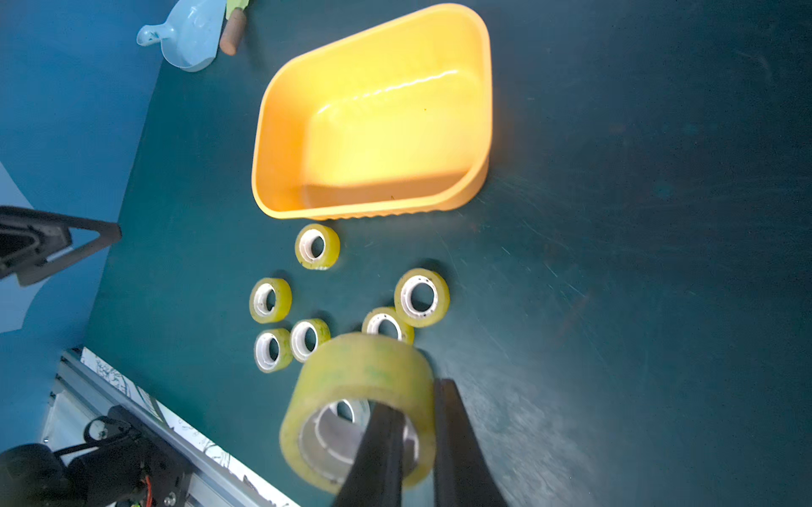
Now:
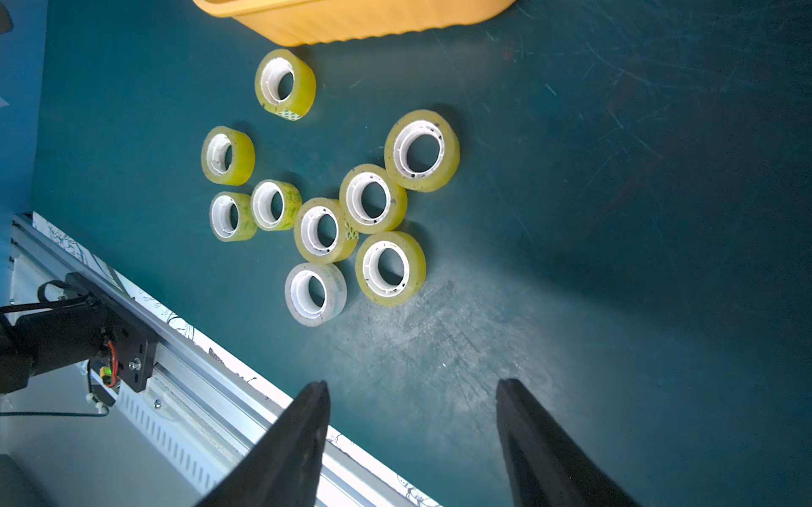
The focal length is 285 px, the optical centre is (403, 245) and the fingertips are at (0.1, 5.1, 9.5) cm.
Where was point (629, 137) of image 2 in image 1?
[562, 283]
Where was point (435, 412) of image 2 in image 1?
out of view
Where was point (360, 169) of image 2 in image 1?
[377, 311]
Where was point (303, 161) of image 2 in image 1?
[330, 301]
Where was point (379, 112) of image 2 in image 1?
[387, 264]
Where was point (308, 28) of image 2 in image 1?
[335, 215]
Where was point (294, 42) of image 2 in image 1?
[323, 218]
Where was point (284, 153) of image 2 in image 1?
[316, 295]
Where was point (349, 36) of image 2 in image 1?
[363, 216]
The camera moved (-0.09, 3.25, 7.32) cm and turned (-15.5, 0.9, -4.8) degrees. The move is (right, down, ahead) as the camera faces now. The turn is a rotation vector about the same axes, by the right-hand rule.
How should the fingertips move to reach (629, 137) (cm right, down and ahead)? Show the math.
Same point in image 1: (562, 283)
Lens distortion: small, but non-square pixels can throw off triangulation
Estimated depth: about 15.8 cm
Right of the camera: about 12.6 cm
Down from the camera: about -5.6 cm
From the fingertips = (right, down, depth) - fingertips = (12.6, -5.6, 15.8) - (0.1, 5.1, 9.5) = (12.5, -10.7, 6.3) cm
Is that point where the fingertips would close? no
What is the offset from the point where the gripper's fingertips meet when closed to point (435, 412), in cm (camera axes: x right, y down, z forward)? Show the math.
Same point in image 1: out of view, so can't triangulate
Estimated depth: about 20.3 cm
Right of the camera: about 2.3 cm
Down from the camera: about 11.1 cm
From the fingertips = (right, down, depth) - fingertips = (2.3, 11.1, 20.3) - (0.1, 5.1, 9.5) = (2.2, 6.0, 10.8) cm
Is that point where the fingertips would close? no
